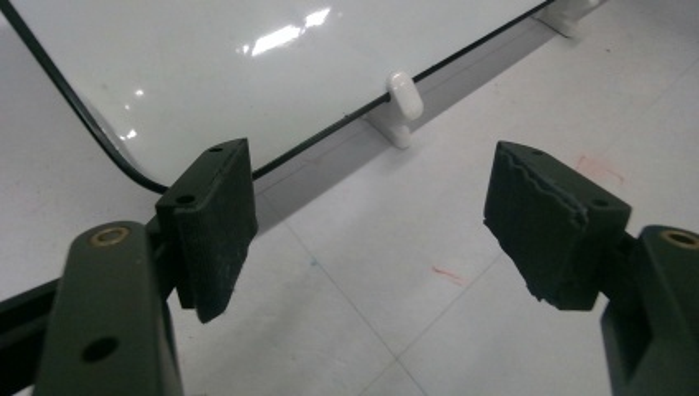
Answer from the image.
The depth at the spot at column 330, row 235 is 6 inches.
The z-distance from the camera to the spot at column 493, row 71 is 9 inches.
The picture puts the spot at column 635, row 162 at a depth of 8 inches.
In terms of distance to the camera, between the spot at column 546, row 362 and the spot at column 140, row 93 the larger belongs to the spot at column 546, row 362.
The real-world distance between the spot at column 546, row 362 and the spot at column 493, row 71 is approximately 7 inches.
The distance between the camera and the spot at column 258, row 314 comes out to 6 inches.
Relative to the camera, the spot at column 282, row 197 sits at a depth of 7 inches.
